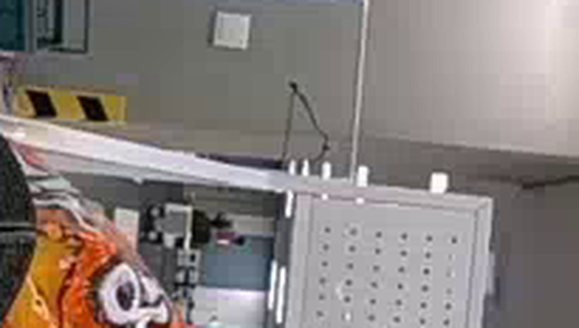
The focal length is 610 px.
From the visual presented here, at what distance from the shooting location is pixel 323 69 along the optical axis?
230.2cm

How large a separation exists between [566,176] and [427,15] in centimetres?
96.4

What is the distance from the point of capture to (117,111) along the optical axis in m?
2.225

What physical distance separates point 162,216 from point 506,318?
278.98 inches

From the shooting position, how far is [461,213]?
1.986ft

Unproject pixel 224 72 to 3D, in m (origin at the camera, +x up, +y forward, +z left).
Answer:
(0.330, 2.267, 0.241)

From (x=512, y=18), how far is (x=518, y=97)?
0.295 metres

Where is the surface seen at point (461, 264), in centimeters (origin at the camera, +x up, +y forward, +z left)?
(-9.8, 60.2, -16.6)

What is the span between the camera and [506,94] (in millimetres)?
2358

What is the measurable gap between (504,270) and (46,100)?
7.844ft

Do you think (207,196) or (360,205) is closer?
(360,205)

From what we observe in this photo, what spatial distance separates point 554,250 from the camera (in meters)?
2.796

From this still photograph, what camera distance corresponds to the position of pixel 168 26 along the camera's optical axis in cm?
225.7

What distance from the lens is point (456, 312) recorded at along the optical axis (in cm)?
59.8

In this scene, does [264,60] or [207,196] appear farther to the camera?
[207,196]

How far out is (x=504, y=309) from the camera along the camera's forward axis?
3183mm

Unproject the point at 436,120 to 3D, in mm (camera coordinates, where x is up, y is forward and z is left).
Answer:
(154, 2322, -532)

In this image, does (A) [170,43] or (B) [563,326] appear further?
(B) [563,326]

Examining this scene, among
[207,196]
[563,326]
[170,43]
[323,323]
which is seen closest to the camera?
[323,323]

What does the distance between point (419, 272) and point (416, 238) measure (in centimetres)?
3.3

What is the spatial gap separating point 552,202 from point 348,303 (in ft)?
8.379

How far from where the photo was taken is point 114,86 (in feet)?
7.307

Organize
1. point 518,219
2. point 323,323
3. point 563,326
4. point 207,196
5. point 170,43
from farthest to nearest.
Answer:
point 207,196 → point 518,219 → point 563,326 → point 170,43 → point 323,323
